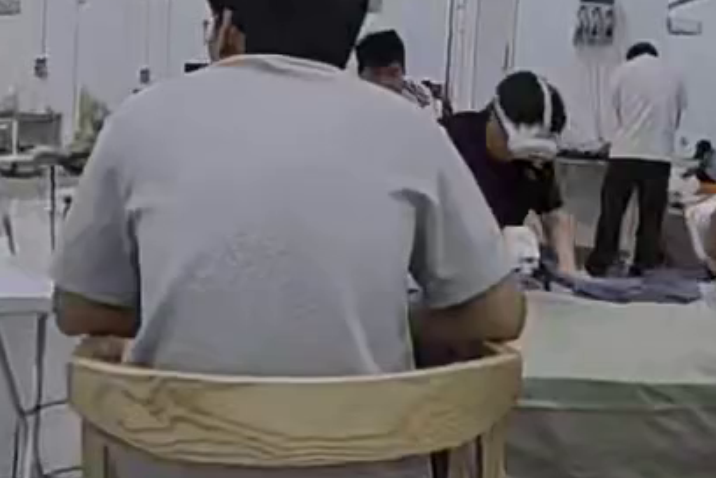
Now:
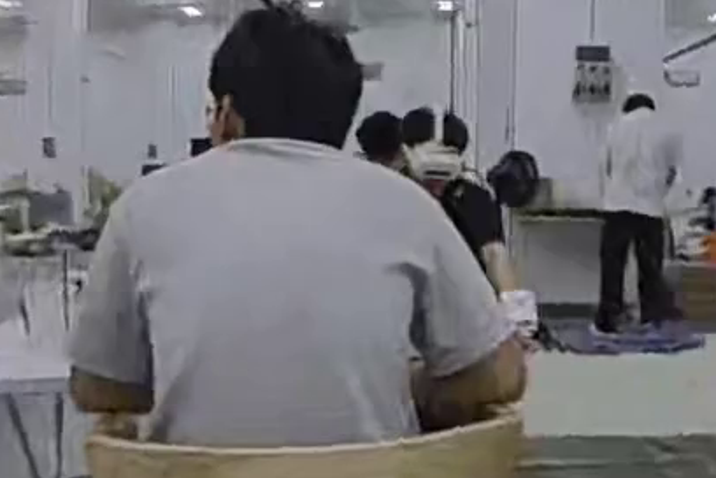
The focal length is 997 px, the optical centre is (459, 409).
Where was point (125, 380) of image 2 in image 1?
[111, 301]
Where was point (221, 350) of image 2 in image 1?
[213, 272]
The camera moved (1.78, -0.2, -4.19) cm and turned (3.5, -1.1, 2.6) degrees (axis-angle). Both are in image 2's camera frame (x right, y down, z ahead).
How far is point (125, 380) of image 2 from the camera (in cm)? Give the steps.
Same point in image 1: (111, 301)
Lens distortion: too large to triangulate
Estimated depth ≈ 121.7 cm
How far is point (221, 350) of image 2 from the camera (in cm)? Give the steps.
Same point in image 1: (213, 272)
Lens distortion: small
Without the rotation = (213, 272) rotated by (-3.5, 1.1, -2.6) degrees = (230, 345)
Parallax in x = 230 − 221 = 9 px, too small to triangulate
Estimated depth ≈ 107.8 cm
